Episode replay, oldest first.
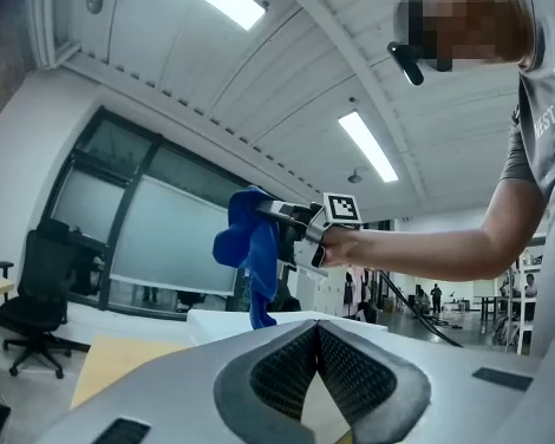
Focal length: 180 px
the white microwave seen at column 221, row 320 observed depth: 37 cm
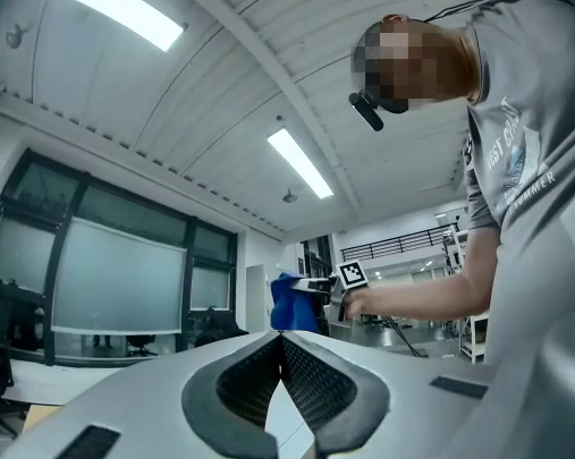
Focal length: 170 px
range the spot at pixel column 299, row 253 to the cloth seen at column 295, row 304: 463 cm
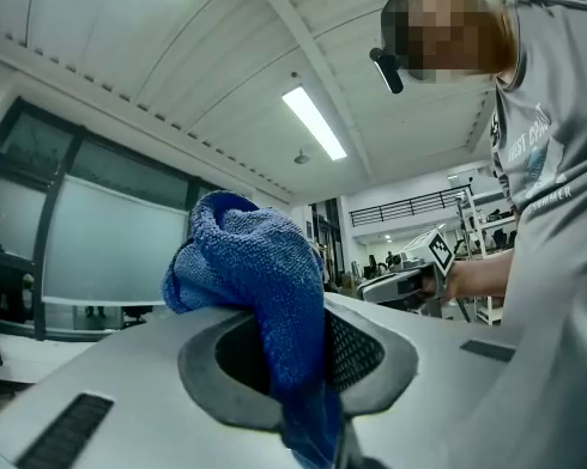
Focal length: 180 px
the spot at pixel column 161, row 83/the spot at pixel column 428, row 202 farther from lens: The spot at pixel column 428, row 202
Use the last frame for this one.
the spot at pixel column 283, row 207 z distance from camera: 400 cm
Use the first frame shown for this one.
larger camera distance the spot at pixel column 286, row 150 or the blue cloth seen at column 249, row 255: The spot at pixel column 286, row 150
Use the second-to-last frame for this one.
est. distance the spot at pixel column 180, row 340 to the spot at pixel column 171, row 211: 198 cm
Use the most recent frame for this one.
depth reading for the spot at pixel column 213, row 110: 167 cm
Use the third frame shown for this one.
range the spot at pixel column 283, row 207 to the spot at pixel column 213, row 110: 256 cm
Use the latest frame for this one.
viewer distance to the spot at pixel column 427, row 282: 25 cm
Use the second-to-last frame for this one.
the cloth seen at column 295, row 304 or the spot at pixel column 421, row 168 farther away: The spot at pixel column 421, row 168
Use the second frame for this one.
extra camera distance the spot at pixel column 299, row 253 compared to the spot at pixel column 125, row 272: 338 cm
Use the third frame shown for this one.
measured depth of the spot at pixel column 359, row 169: 315 cm
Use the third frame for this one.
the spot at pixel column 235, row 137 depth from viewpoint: 217 cm
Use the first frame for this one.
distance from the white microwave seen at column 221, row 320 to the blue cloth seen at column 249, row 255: 19 cm
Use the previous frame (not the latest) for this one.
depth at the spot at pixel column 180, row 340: 187 cm
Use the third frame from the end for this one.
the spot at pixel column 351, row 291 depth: 355 cm
